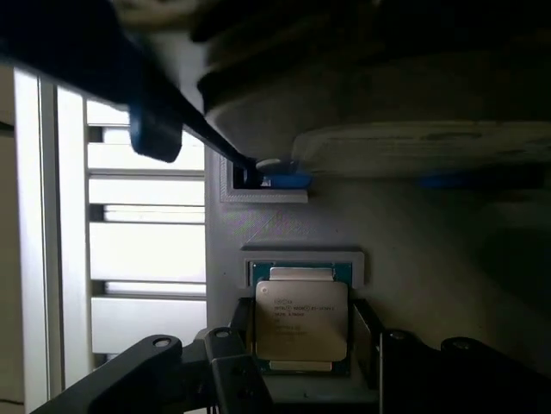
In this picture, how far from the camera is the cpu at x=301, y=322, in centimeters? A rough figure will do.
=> Approximately 15 cm
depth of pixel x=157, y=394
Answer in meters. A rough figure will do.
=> Approximately 0.09 m
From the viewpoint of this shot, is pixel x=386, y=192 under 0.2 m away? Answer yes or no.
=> Yes
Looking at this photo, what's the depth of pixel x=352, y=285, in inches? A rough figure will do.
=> Approximately 6 in
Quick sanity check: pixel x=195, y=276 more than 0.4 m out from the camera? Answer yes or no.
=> No
